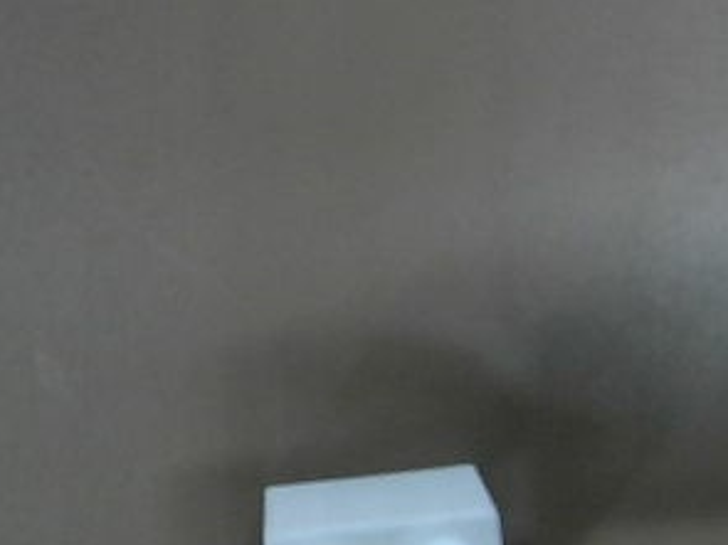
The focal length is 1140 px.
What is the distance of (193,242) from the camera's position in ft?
0.552

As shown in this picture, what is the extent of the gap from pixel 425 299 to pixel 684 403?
1.64 inches

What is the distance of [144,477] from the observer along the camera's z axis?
174 mm

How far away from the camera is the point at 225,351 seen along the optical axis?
17.1cm

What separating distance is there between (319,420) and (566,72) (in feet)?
0.205

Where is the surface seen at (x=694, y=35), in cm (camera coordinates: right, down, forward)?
(4.6, -3.4, 16.8)

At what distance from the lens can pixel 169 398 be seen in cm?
17.2

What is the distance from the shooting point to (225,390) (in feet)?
0.566

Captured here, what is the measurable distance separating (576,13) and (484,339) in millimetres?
49

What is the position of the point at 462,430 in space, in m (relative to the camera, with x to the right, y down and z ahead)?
(0.015, 0.024, 0.176)

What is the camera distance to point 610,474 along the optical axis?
17.8cm

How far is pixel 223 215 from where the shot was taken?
0.168 meters

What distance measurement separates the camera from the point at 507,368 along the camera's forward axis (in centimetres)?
17.4

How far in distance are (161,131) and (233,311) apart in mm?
29

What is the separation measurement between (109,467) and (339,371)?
0.126 ft

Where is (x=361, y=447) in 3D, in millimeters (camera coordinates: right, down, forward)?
(0, 27, 175)

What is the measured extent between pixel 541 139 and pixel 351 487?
58 mm

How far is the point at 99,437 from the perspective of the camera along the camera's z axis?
0.172 metres
